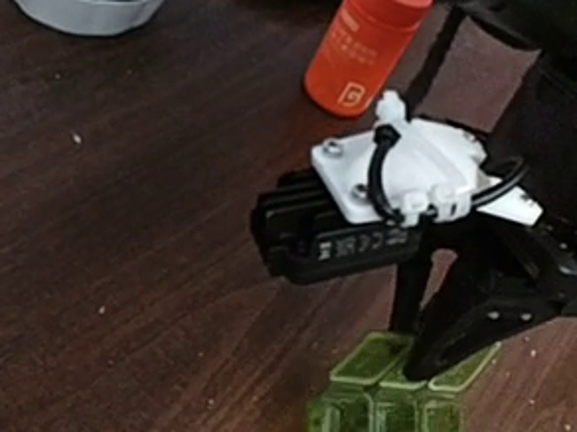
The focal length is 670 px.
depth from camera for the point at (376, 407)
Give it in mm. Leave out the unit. 326
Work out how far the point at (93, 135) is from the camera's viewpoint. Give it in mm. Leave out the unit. 387
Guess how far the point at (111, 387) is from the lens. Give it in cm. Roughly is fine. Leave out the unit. 30
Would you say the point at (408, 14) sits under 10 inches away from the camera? No.
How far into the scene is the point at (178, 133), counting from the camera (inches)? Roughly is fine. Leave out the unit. 16
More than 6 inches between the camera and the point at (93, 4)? Yes.
